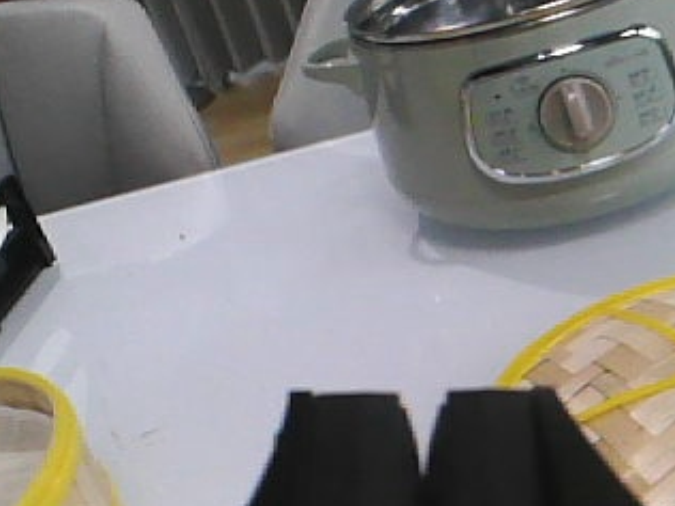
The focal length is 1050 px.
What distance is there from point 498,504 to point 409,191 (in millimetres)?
567

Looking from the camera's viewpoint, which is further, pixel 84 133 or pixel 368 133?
pixel 84 133

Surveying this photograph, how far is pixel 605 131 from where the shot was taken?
561mm

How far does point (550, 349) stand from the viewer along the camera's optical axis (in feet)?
1.602

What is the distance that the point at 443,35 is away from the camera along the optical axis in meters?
0.570

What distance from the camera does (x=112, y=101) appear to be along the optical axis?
3.399 ft

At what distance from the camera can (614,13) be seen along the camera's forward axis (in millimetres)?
549

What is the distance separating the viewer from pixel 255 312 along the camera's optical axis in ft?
2.196

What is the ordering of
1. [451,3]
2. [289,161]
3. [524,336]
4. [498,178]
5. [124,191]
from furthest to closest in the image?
[124,191] > [289,161] > [451,3] > [498,178] > [524,336]

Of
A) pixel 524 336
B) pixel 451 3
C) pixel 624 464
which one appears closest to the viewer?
pixel 624 464

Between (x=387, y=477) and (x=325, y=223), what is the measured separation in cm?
66.0

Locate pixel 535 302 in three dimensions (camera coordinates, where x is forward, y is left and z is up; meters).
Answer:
(0.571, -0.108, -0.027)

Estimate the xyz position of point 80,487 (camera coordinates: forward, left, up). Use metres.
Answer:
(0.472, 0.110, -0.100)

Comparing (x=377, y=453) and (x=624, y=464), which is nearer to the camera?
(x=377, y=453)

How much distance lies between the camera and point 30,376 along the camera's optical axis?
1.756ft

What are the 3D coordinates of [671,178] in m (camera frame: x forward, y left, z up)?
(0.592, -0.192, 0.043)

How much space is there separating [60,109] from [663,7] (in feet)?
2.279

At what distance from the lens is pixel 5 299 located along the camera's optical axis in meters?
0.789

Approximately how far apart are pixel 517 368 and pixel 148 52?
25.57 inches

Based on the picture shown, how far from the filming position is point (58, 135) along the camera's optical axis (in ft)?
3.575

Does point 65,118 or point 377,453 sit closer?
point 377,453

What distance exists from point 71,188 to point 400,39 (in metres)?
0.591

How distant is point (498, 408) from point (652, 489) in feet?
0.943
